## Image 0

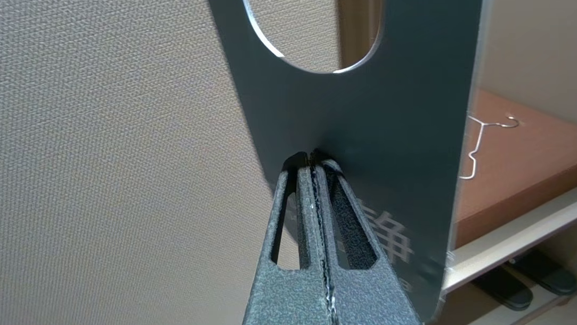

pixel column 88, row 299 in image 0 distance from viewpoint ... 204 mm
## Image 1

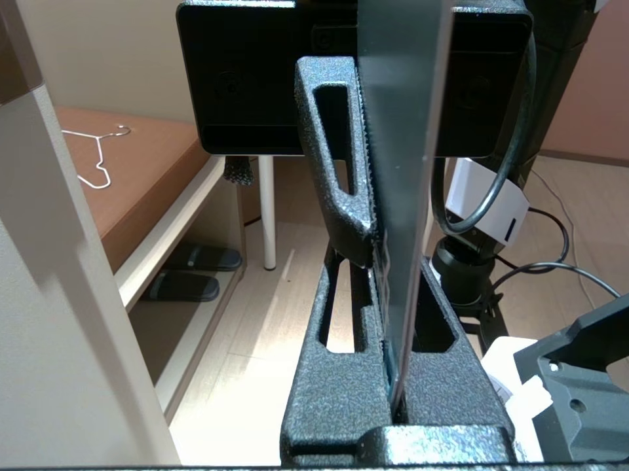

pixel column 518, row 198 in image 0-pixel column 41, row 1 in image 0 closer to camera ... Pixel column 41, row 1 in image 0
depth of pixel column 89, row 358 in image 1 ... 517 mm
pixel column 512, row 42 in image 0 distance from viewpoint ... 906 mm
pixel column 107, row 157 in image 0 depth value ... 168 mm
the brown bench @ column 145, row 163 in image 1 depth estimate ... 970 mm
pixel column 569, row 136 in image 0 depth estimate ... 807 mm
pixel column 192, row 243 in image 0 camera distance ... 217 mm
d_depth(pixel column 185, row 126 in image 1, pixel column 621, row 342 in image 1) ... 889 mm
